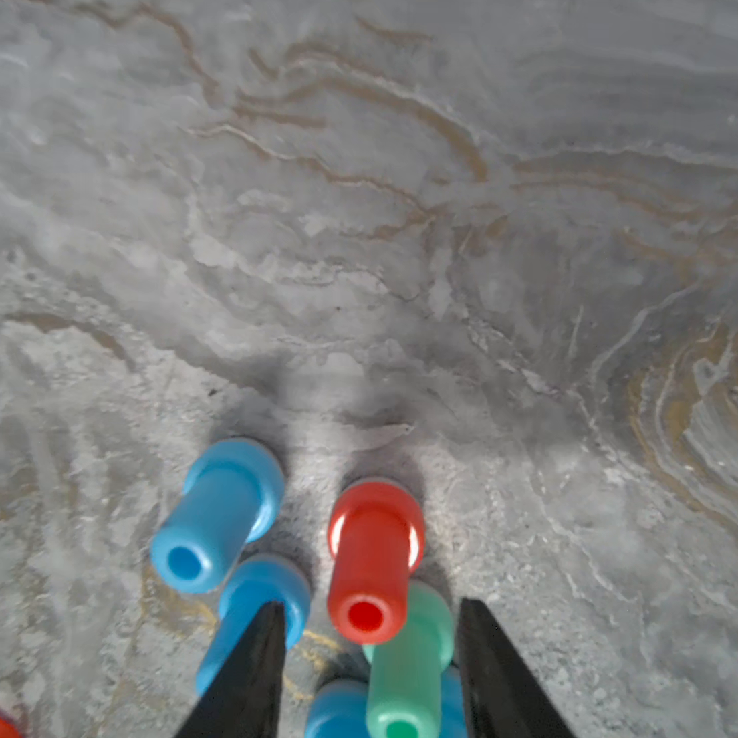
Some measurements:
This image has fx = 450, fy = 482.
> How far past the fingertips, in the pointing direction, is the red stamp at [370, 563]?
0.009m
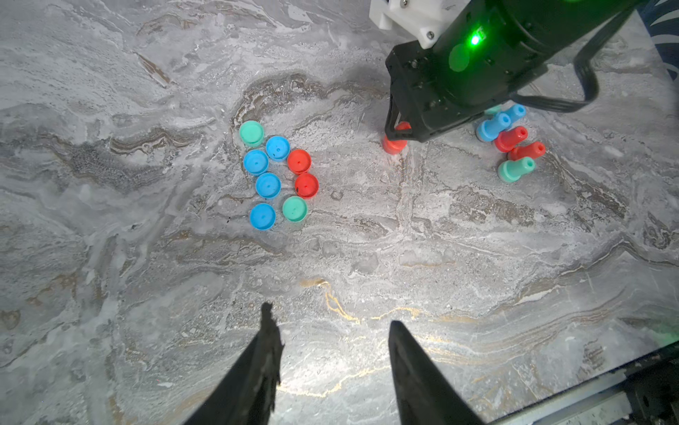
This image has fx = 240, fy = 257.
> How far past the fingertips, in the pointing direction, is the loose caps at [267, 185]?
0.171m
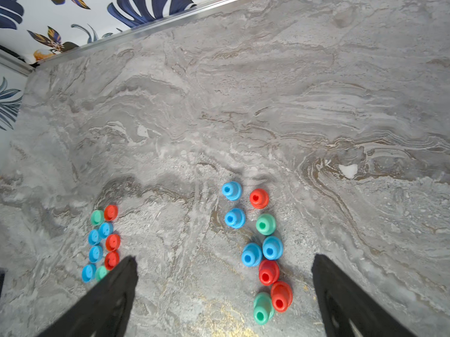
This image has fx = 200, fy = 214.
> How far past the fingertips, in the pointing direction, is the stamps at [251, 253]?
0.107m
